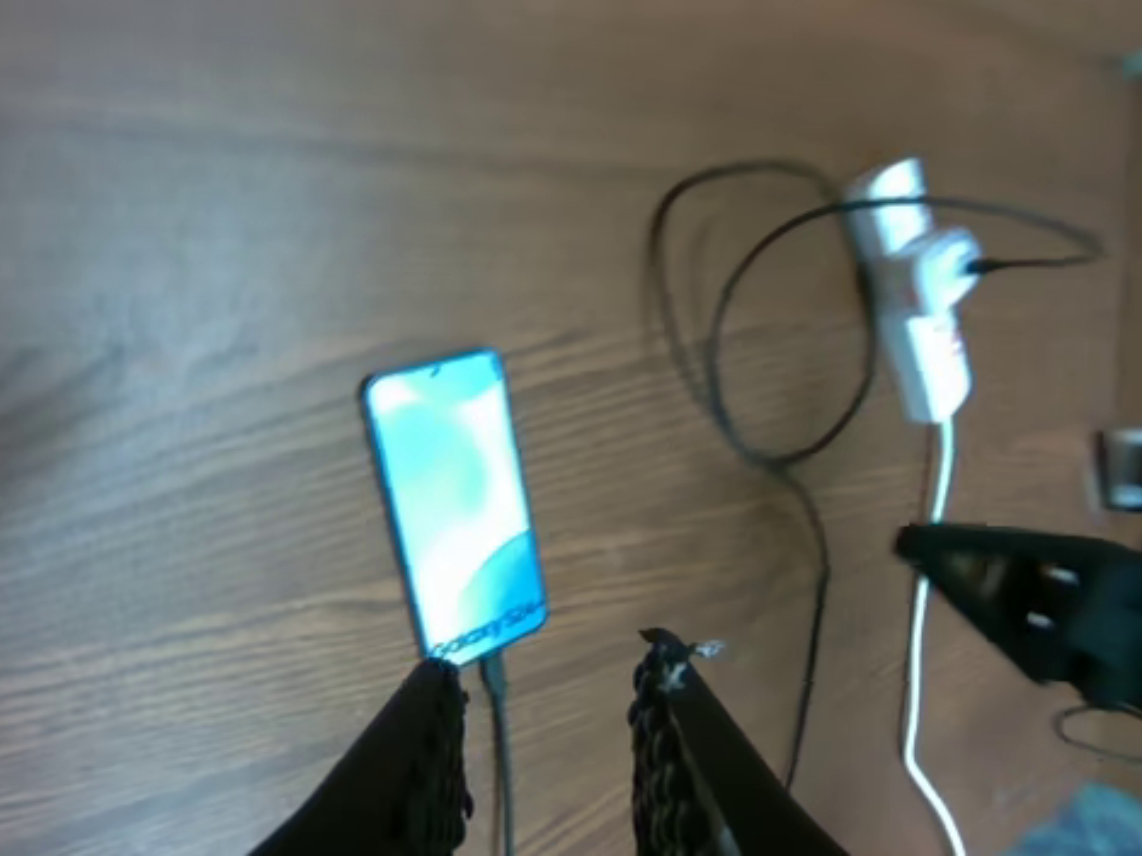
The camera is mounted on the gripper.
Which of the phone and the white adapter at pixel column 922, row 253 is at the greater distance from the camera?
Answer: the white adapter
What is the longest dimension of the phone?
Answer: 15.5 cm
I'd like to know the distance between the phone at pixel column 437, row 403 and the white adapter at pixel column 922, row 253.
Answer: 37.5 cm
